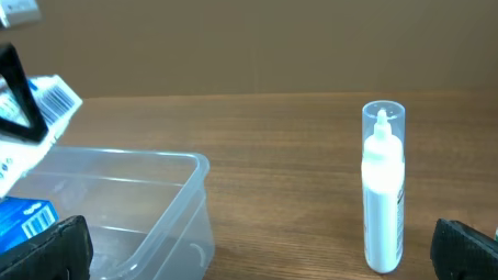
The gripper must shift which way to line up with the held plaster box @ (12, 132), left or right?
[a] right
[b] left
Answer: b
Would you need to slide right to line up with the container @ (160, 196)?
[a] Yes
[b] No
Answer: b
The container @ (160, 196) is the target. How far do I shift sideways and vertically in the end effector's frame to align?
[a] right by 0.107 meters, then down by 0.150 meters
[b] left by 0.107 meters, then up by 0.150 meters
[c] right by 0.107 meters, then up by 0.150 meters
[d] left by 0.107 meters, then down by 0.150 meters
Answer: d
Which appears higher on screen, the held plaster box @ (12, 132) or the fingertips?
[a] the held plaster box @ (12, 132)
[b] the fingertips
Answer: a
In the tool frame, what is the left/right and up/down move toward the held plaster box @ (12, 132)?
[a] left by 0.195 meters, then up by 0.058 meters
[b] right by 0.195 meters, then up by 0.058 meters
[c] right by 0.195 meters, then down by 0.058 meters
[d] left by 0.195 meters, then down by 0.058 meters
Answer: d
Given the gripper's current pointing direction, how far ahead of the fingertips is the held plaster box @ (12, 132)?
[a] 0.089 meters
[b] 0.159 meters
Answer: b
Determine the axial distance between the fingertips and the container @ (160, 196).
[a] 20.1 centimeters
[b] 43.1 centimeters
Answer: a
